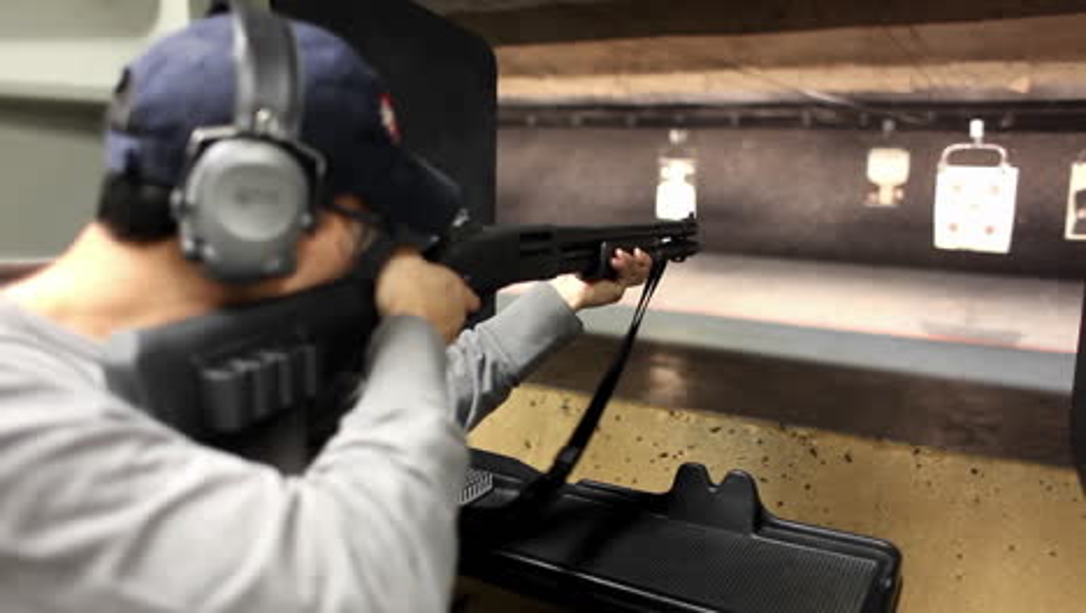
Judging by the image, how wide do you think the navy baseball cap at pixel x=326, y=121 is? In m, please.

Best guess: 0.16 m.

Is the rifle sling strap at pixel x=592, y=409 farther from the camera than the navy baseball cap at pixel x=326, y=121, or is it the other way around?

The rifle sling strap lies farther out.

